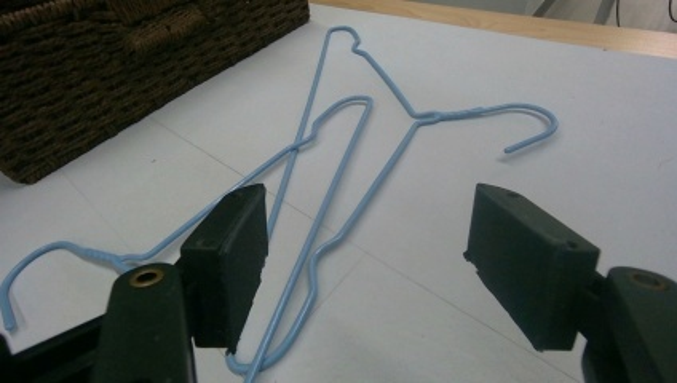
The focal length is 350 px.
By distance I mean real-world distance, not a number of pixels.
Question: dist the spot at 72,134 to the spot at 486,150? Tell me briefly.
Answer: Straight line: 35.3 cm.

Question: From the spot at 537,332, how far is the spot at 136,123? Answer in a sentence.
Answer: It comes to 38.1 cm.

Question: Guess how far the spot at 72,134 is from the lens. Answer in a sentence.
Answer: That's 31.2 cm.

